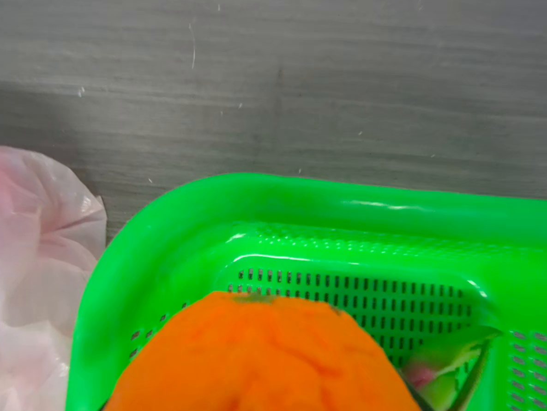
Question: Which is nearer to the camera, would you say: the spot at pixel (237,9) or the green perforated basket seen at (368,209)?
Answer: the green perforated basket seen at (368,209)

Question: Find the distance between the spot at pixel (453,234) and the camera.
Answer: 13.1 cm

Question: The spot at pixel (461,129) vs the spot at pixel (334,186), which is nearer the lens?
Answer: the spot at pixel (334,186)

